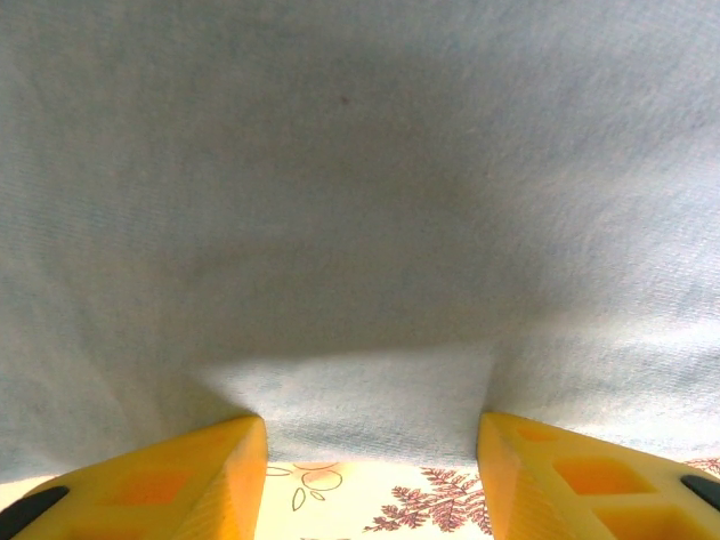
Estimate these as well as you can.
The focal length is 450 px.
[INFO] distance from camera to the point at <530, 195> (m): 0.069
[INFO] less depth (the point at <14, 283> vs the point at <542, 417>): point at <14, 283>
[INFO] the point at <656, 93> range from camera (m): 0.062
[INFO] the point at <615, 271> range from camera (m): 0.079
[INFO] the point at <654, 242> camera range (m): 0.076
[INFO] 3D distance between the point at <542, 417> and the point at <560, 151> (m): 0.060
[INFO] distance the point at <656, 93> to the point at <654, 242> (m): 0.026
[INFO] range to the point at <560, 151> (m): 0.065
